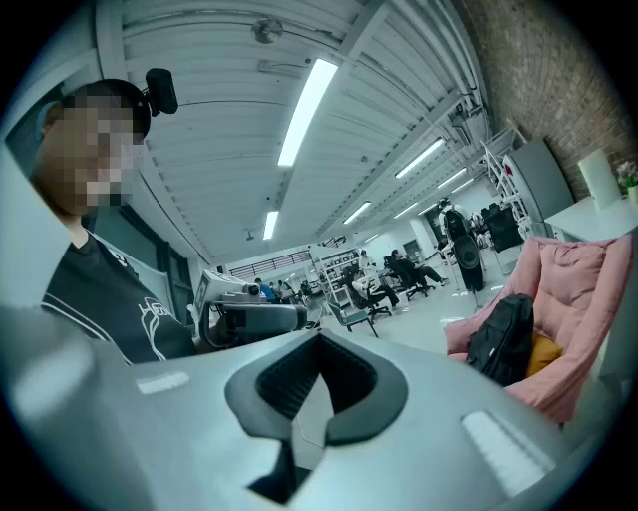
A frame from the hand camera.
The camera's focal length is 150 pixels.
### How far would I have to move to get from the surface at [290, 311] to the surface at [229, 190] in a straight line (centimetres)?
265.3 cm

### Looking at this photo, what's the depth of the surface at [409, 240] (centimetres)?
437.7 cm

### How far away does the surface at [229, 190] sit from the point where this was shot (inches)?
83.4 in

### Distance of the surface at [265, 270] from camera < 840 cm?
yep

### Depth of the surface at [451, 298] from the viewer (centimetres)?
204.8 cm

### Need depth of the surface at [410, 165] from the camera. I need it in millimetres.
2471 mm

